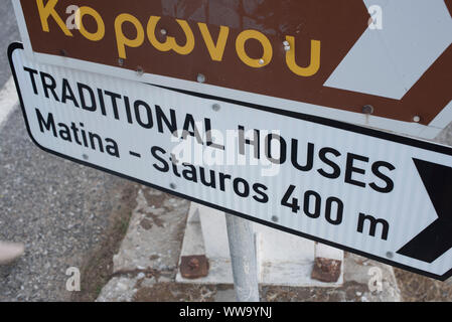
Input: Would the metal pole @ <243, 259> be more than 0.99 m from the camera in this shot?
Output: yep
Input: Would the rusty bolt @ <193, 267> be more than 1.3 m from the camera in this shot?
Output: yep
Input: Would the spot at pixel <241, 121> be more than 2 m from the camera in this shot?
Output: nope
